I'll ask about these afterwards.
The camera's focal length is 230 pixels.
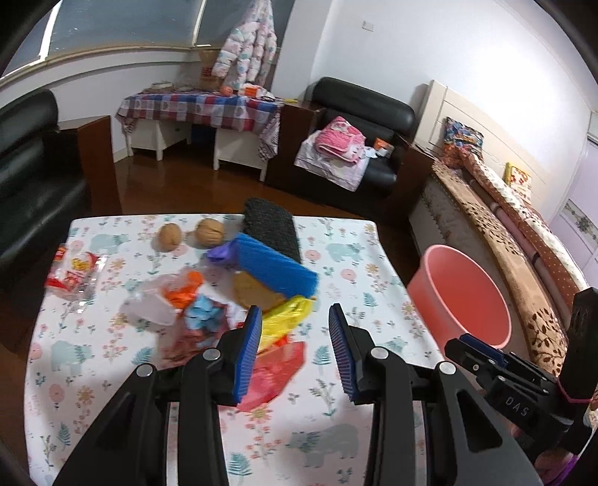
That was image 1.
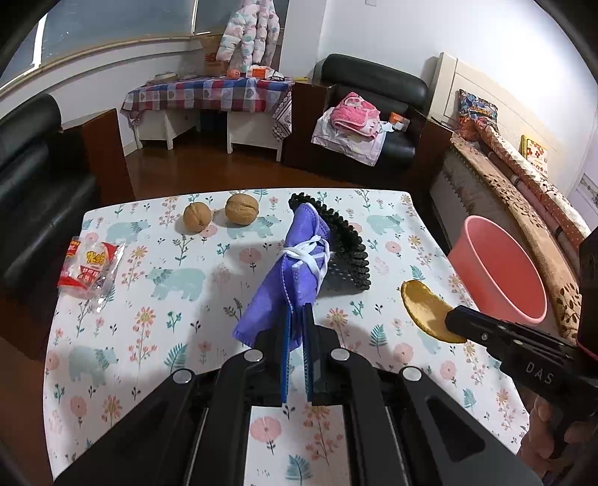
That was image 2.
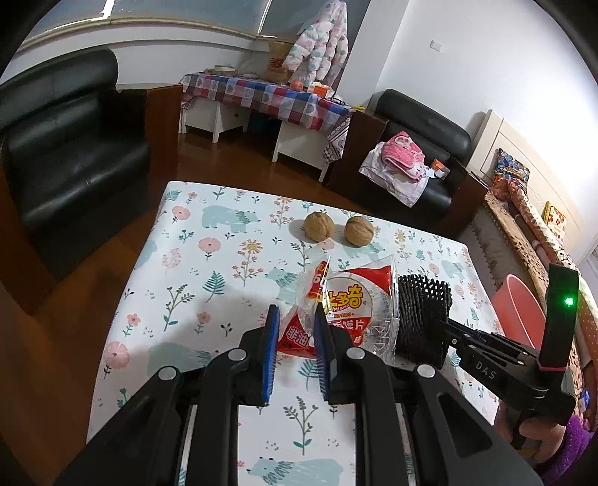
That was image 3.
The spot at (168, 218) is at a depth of 220 mm.
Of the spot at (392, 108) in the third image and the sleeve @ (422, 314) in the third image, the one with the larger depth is the spot at (392, 108) in the third image.
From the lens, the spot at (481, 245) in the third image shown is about 951 mm away.
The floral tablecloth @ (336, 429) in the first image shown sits 163 mm from the camera.
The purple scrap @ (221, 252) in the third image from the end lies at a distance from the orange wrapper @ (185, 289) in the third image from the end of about 81 mm.
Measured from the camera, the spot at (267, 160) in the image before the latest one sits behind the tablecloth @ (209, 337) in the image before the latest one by 1235 mm.
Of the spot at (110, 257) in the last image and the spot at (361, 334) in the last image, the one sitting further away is the spot at (110, 257) in the last image.
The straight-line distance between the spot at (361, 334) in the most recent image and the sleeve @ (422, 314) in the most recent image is 125 mm.
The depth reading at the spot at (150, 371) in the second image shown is 143 mm.
